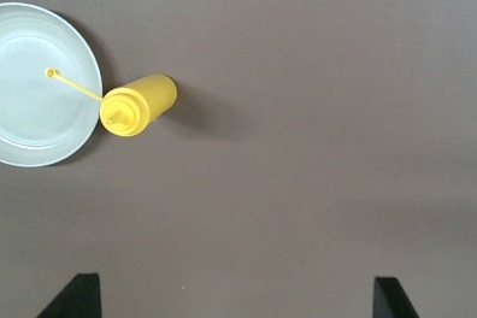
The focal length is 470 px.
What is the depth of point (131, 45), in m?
0.564
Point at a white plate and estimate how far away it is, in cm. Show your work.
Location: (23, 118)
Edges: (9, 163), (30, 4)
Size in pixels = √((30 - 9)² + (163 - 4)²) = 160 px
Physical size ≈ 19.8 cm
Depth = focal length · physical size / size in pixels = 470 · 19.8 / 160 = 58.2 cm
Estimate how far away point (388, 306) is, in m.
0.128
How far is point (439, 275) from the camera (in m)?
0.609
